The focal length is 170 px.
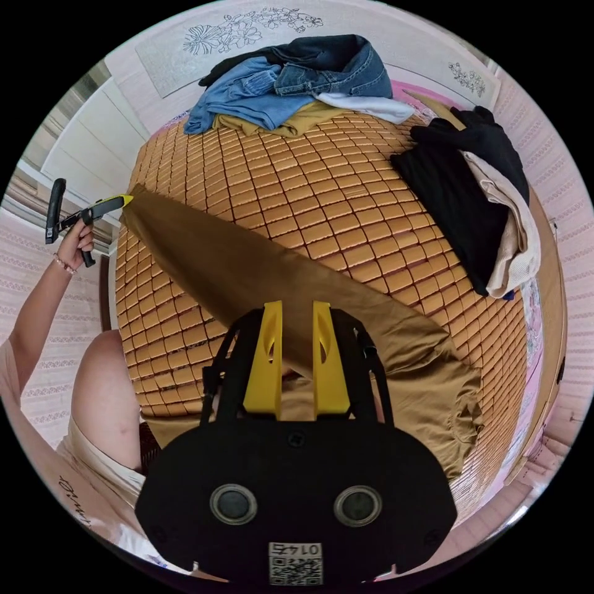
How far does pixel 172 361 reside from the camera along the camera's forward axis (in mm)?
193

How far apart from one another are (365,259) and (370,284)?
31 mm

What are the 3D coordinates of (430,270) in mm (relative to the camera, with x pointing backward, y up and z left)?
(-185, 44, -176)

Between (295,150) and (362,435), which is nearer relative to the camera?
(362,435)

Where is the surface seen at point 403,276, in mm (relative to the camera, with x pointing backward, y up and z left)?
(-187, 33, -130)

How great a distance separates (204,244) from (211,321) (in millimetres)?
100

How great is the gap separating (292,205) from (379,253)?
0.12 meters

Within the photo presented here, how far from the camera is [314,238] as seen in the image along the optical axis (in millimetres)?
198

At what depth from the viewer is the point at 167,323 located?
19.8 cm

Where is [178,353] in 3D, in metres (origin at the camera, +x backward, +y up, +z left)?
(-0.194, -0.066, 0.157)

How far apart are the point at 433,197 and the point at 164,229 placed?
40.9 cm

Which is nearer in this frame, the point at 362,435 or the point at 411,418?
the point at 362,435

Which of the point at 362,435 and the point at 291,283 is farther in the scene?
the point at 291,283

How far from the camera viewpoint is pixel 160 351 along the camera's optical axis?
19.5 cm

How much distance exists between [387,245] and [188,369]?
0.979 feet

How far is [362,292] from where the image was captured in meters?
0.19

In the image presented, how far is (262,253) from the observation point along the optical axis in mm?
197

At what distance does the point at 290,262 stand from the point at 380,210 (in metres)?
0.14

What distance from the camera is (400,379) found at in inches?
6.83

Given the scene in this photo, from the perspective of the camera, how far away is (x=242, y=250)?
19.9 cm

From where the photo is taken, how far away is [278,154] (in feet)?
0.71
